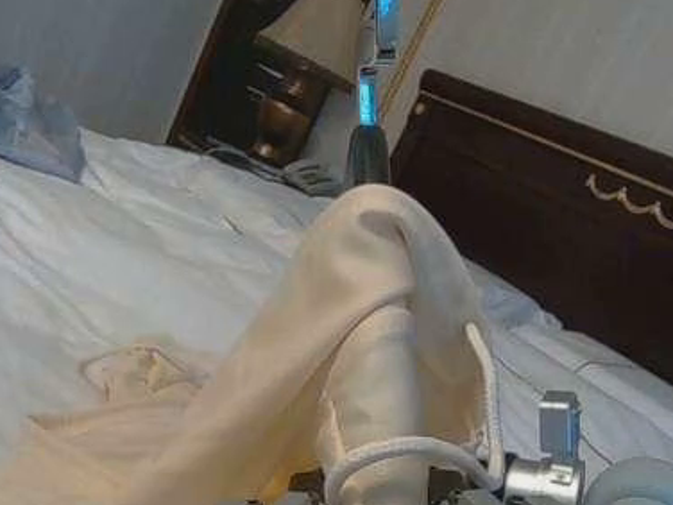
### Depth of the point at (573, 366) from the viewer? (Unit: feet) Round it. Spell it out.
Five feet

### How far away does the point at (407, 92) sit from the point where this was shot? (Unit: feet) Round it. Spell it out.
Nine feet

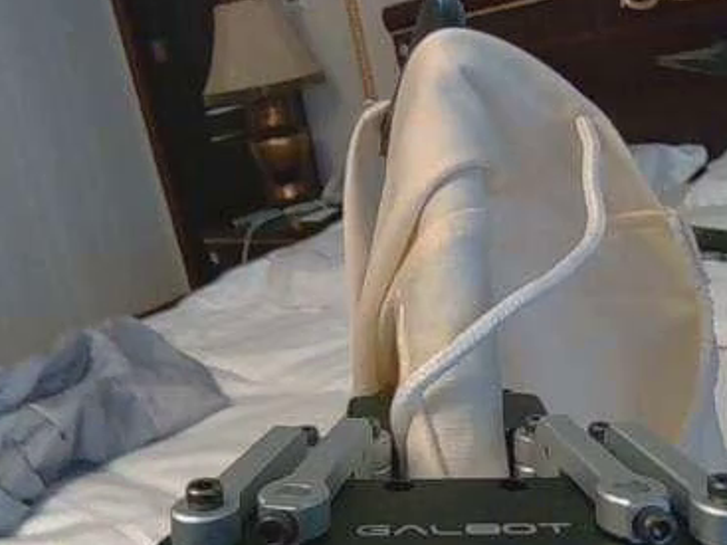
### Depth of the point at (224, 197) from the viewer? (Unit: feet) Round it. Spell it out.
Thirteen feet

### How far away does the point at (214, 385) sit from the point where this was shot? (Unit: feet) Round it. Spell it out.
Four feet

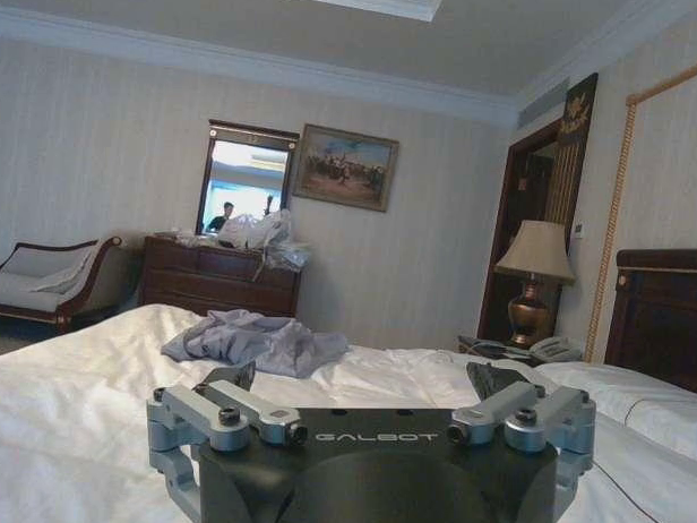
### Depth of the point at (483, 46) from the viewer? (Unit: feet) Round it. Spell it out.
Ten feet

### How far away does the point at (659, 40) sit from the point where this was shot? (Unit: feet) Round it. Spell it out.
Seven feet

